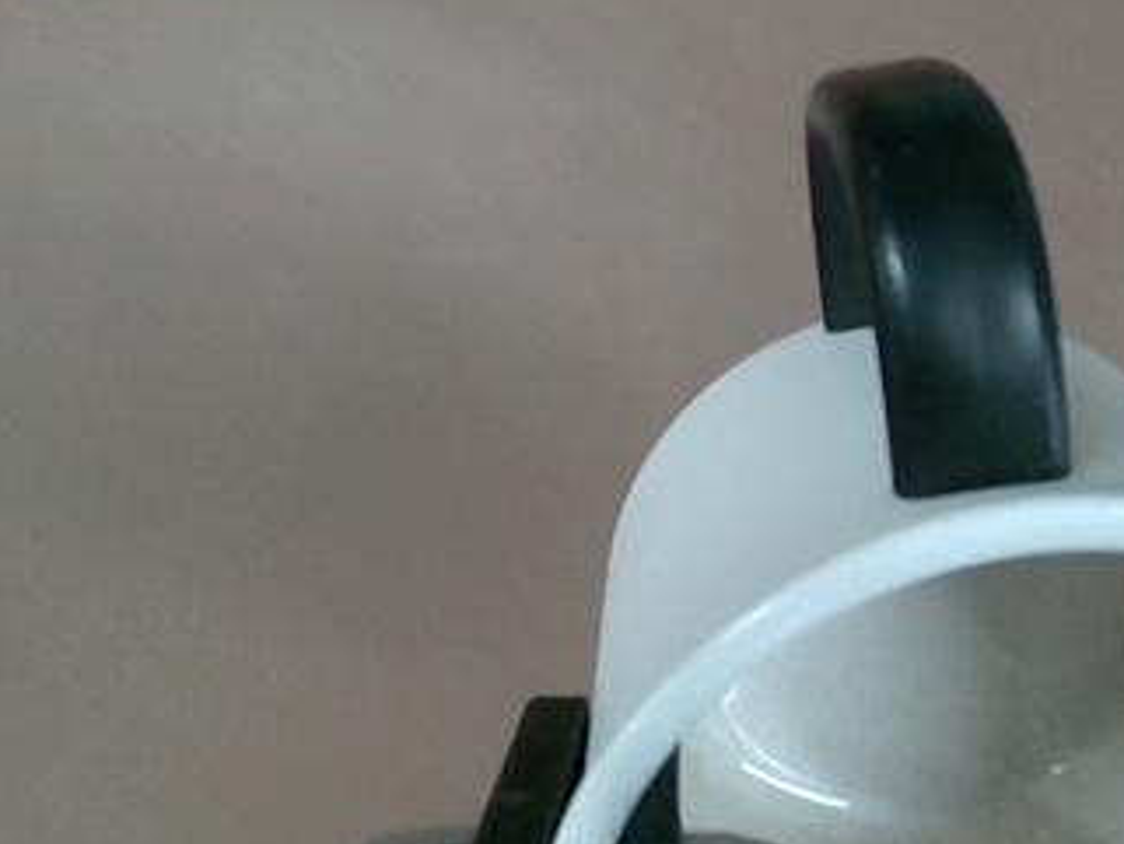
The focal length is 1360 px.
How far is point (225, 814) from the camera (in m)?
0.461
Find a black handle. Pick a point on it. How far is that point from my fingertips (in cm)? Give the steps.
Where the fingertips would meet: at (594, 825), depth ≈ 16.4 cm
Black handle: at (922, 201), depth ≈ 12.3 cm
Ahead = object depth - fingertip depth = 12.3 - 16.4 = -4.1 cm
Right of the fingertips ≈ 3.2 cm
Down from the fingertips ≈ -7.2 cm
Straight-line distance = √(ahead² + right² + down²) = √((-4.1)² + 3.2² + (-7.2)²) = 8.9 cm
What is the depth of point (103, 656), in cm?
46.8
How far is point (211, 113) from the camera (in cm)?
46.9
